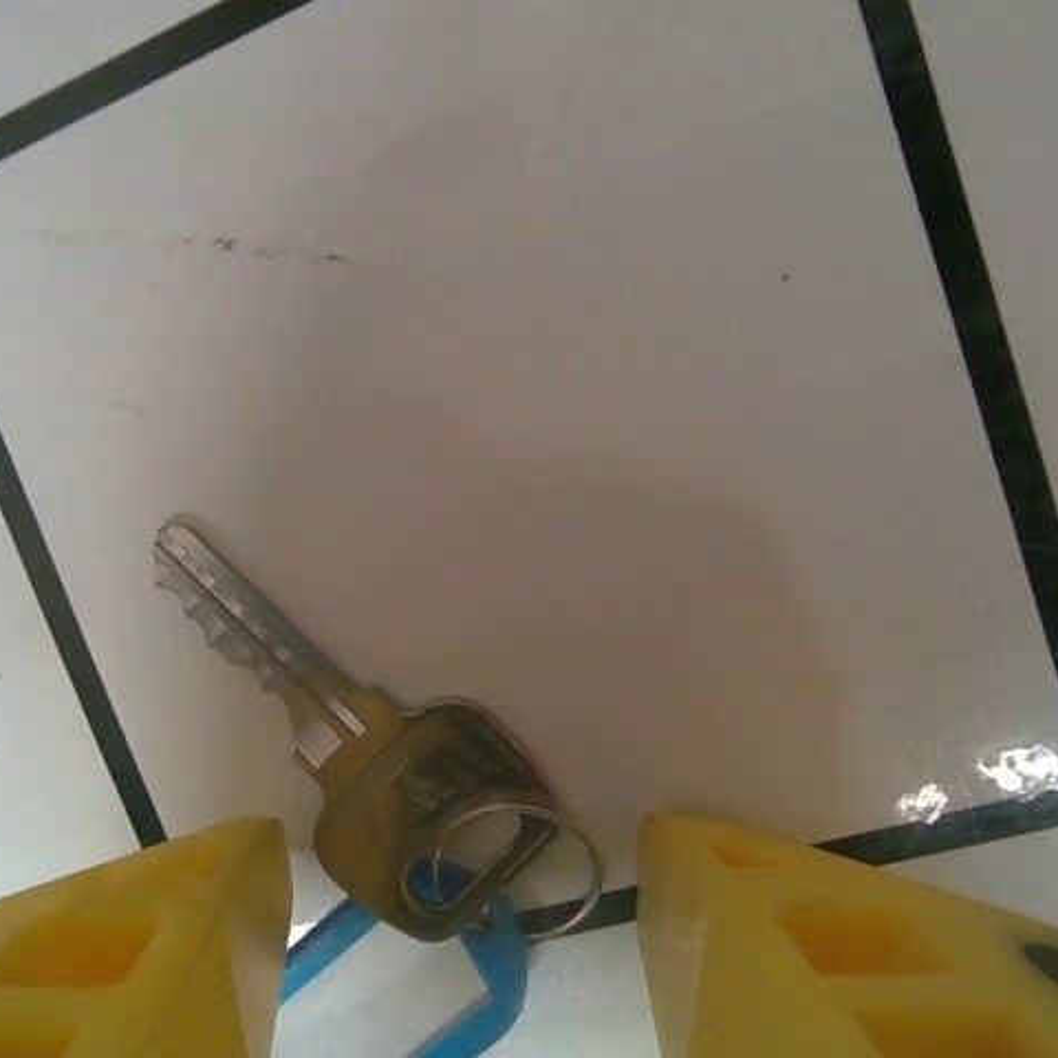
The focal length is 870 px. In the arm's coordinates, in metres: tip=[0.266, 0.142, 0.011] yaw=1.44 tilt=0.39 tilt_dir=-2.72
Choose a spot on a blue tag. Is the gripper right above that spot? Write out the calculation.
Blue tag: at (466, 995)
Spot straight below the gripper: (464, 853)
Offset right in the image ~ 0.000 m
Offset up in the image ~ -0.017 m
Image right, in the arm's axes = (cos(yaw), sin(yaw)) = (cos(1.44), sin(1.44)) = (0.130, 0.991)
Image up, in the arm's axes = (-sin(yaw), cos(yaw)) = (-0.991, 0.130)
Move = offset right * image right + offset up * image up = 0.000 * (0.130, 0.991) + (-0.017) * (-0.991, 0.130) = (0.017, -0.002) m
New position = tip + move = (0.266, 0.142) + (0.017, -0.002) = (0.283, 0.140) m
Length of the move = sqrt(0.017**2 + (-0.002)**2) = 0.017 m
Lined up (within 0.02 m)? 0.017 < 0.02, so yes
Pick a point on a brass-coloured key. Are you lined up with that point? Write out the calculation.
Brass-coloured key: at (366, 739)
Spot straight below the gripper: (464, 853)
Offset right in the image ~ -0.011 m
Offset up in the image ~ 0.013 m
Image right, in the arm's axes = (cos(yaw), sin(yaw)) = (cos(1.44), sin(1.44)) = (0.130, 0.991)
Image up, in the arm's axes = (-sin(yaw), cos(yaw)) = (-0.991, 0.130)
Move = offset right * image right + offset up * image up = -0.011 * (0.130, 0.991) + 0.013 * (-0.991, 0.130) = (-0.014, -0.009) m
New position = tip + move = (0.266, 0.142) + (-0.014, -0.009) = (0.252, 0.133) m
Length of the move = sqrt((-0.014)**2 + (-0.009)**2) = 0.017 m
Lined up (within 0.02 m)? 0.017 < 0.02, so yes
